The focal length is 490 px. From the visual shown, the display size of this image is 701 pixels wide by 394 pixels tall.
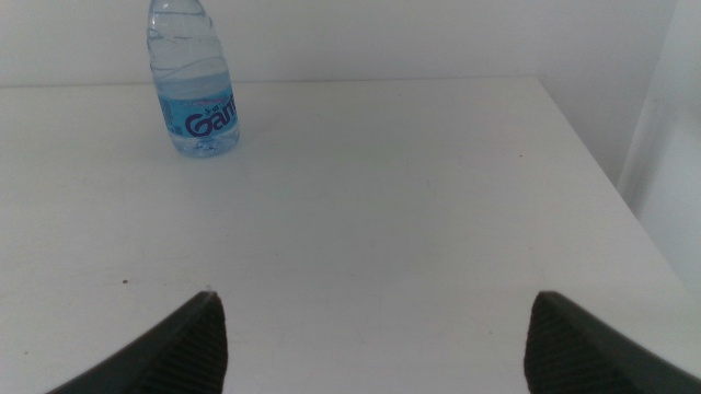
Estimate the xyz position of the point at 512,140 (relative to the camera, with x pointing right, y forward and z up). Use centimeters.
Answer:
(15.8, 48.6, 5.4)

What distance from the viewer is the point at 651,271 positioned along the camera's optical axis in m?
0.336

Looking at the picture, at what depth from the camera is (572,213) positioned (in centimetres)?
38.9

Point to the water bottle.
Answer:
[196,81]

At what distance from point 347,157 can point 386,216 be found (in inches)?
3.78

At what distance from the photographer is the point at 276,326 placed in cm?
30.3

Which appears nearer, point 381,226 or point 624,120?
point 381,226

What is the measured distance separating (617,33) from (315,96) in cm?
35.9

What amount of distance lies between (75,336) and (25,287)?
0.065 m

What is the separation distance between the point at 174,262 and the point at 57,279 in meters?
0.076

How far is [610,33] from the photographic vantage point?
0.581m

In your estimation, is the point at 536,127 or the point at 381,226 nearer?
the point at 381,226

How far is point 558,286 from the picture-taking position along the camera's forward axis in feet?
1.071

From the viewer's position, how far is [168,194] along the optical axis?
0.415 metres

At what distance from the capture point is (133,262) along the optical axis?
350 mm

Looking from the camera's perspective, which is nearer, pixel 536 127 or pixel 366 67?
pixel 536 127

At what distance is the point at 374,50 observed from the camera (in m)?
0.601

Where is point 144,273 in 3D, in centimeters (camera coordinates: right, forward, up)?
(-14.1, 34.1, -5.3)
